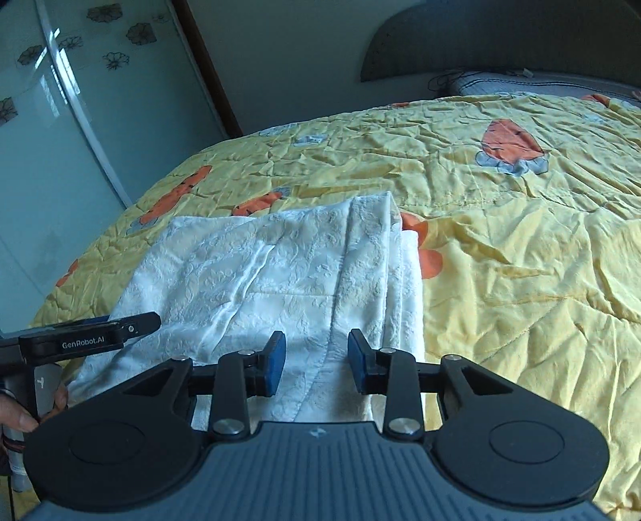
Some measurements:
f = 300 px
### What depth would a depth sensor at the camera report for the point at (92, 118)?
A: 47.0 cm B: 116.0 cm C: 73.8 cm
C

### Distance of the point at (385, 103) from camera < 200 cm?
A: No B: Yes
B

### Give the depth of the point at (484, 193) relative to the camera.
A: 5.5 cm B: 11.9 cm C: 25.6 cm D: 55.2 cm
C

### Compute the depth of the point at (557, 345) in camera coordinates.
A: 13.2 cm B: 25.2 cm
A

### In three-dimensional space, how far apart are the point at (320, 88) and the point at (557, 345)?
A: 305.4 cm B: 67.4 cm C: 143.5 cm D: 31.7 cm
C

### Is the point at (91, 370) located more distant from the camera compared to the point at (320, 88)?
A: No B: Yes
A

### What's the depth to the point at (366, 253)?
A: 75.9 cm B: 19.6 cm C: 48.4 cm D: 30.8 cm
B

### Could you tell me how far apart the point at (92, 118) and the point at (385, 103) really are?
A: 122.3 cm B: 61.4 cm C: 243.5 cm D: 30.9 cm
A

